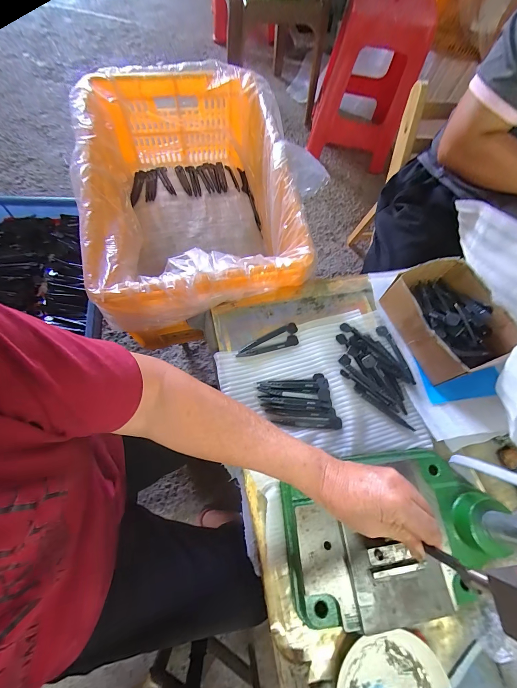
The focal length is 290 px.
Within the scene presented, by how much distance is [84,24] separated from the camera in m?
1.095

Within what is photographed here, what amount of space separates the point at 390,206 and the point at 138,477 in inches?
31.31

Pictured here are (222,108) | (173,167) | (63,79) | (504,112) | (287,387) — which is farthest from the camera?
(63,79)

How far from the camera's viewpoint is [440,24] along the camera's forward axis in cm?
92.8

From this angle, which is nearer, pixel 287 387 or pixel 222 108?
pixel 287 387

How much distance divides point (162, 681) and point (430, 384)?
0.636 meters

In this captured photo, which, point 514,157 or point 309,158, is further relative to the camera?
point 309,158

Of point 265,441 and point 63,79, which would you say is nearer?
point 265,441

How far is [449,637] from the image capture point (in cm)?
33.4

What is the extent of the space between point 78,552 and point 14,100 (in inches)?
58.15

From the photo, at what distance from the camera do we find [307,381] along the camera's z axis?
16.33 inches

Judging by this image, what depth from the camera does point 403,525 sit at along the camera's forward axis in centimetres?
25.6

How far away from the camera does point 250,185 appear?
71.5cm

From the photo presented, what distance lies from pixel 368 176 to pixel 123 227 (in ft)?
3.723

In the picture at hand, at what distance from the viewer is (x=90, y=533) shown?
0.956 feet

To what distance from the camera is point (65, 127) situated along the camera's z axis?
1.088 meters

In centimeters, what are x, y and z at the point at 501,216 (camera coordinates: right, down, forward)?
(33.2, -17.4, 40.1)

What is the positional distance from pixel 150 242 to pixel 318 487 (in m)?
0.587

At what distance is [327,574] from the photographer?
314 mm

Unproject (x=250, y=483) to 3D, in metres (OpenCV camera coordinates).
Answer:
(-0.010, 0.175, 0.368)

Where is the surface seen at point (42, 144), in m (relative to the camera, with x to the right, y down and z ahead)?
(-0.791, -0.730, 1.062)

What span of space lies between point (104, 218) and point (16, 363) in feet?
1.209

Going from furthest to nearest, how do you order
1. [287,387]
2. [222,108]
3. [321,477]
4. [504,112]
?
[222,108]
[504,112]
[287,387]
[321,477]
